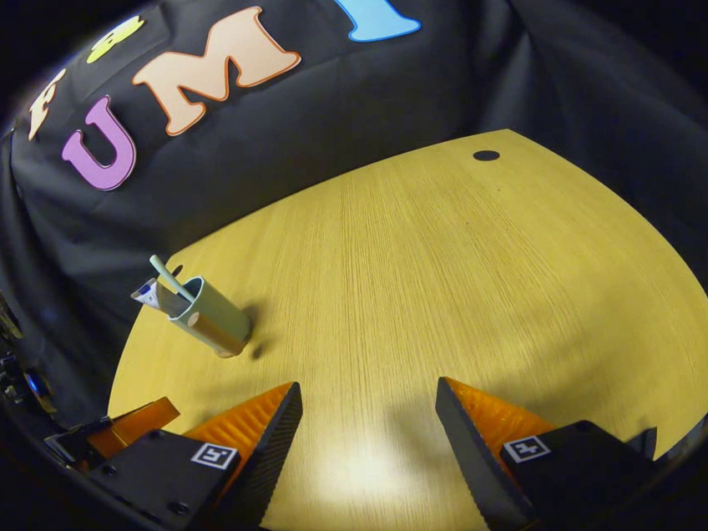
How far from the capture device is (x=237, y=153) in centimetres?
55.0

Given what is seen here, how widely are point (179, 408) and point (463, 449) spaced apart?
42.7 centimetres

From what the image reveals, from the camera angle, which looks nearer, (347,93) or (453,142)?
(347,93)

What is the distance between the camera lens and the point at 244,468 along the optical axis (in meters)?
0.060

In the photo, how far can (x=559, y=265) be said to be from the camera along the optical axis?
25.1 centimetres

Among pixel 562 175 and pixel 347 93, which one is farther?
pixel 347 93

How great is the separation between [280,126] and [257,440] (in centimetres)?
63.2

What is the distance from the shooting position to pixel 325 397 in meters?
0.254

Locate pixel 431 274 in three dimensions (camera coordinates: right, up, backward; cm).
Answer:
(9.5, -1.2, -32.3)

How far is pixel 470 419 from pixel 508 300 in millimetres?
201

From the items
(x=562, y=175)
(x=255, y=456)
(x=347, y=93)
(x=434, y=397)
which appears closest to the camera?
(x=255, y=456)

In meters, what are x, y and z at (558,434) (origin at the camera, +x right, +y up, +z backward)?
(0.074, -0.069, -0.057)

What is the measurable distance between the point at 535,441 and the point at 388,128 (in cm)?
65.6

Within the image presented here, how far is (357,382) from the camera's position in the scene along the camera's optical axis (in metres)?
0.255

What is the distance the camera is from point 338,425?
0.225 metres

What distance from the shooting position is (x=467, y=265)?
1.011ft

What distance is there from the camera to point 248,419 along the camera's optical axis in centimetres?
9.6
